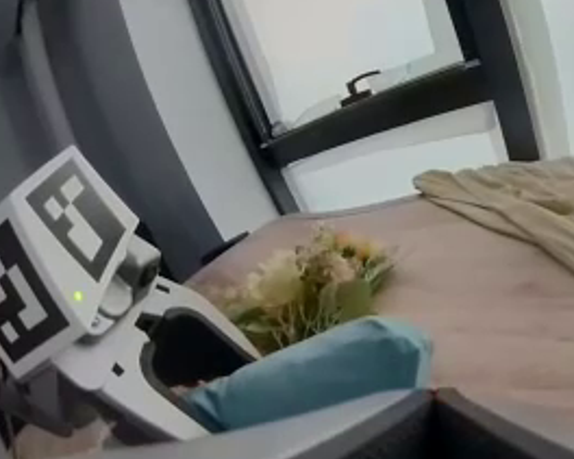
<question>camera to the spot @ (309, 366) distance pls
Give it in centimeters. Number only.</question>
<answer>17.4</answer>
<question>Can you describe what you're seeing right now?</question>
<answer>I see a bunch of flowers and a blue-green object on a pinkish surface, with a white device bearing black-and-white square patterns on the left and a dark-framed window behind.</answer>
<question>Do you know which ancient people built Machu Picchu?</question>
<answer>The Inca</answer>
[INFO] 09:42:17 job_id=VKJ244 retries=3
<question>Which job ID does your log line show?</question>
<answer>The job ID is VKJ244.</answer>
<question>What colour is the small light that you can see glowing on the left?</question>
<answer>The small light is glowing yellow-green.</answer>
